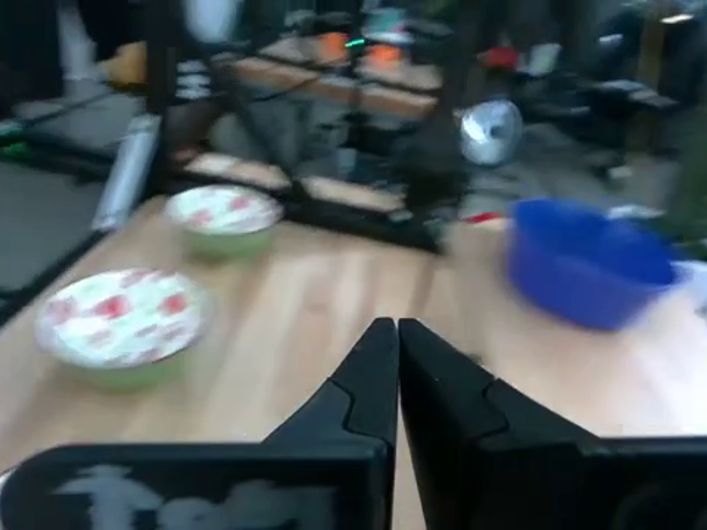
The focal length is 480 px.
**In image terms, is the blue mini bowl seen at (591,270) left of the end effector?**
No.

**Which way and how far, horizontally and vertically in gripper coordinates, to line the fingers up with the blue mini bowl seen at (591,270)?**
Right: 124 millimetres; down: 47 millimetres.

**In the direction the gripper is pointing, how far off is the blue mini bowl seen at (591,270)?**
Around 165 millimetres.

